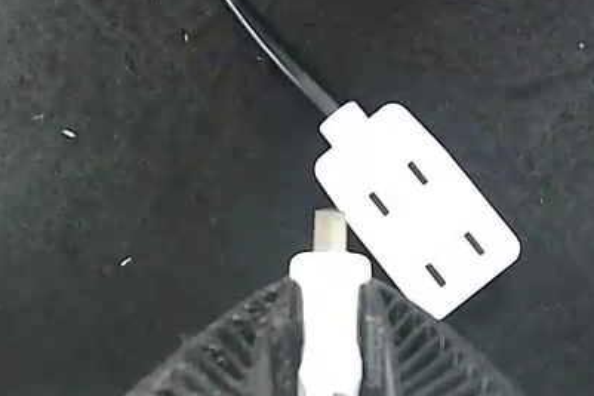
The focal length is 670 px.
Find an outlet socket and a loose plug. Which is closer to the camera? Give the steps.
Outlet socket: pixel (418, 208), depth ≈ 16.1 cm
Loose plug: pixel (328, 353), depth ≈ 12.3 cm
Depths: 12.3 < 16.1
Closer to the camera: loose plug
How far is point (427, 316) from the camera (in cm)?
11.5
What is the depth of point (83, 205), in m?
0.178
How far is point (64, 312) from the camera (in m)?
0.179
